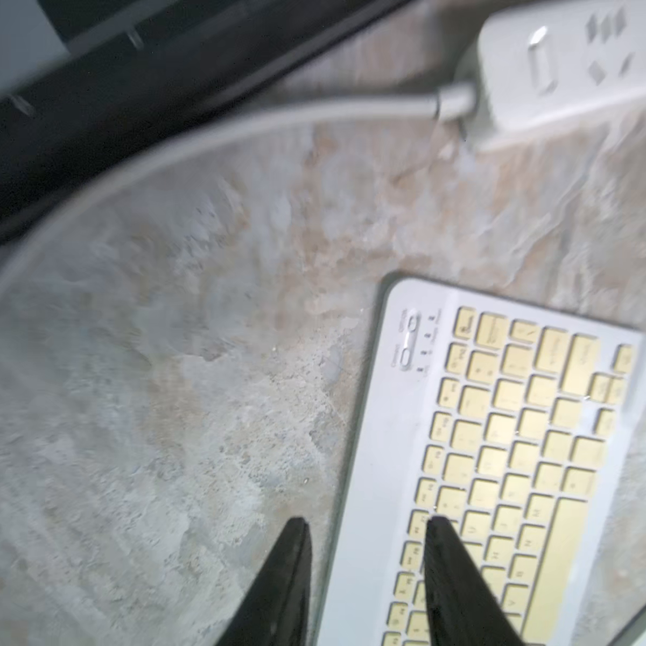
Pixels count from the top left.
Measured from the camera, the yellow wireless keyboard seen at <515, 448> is twenty centimetres away.
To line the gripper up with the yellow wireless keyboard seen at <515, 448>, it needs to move eight centimetres right.
